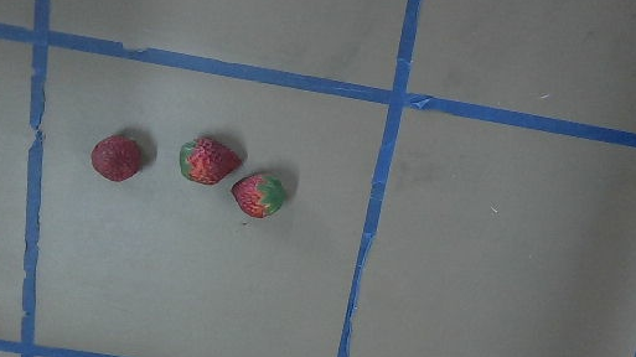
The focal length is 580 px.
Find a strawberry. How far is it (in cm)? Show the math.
Location: (207, 160)
Edge pixels: (185, 175), (224, 146)
Size in pixels = sqrt((224 - 185)^2 + (175 - 146)^2) = 49 px
Physical size ≈ 3.2 cm
Depth = focal length * physical size / size in pixels = 580 * 3.2 / 49 = 37.9 cm
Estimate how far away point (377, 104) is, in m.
0.401
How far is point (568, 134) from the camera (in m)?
0.411
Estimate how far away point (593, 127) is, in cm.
40.9
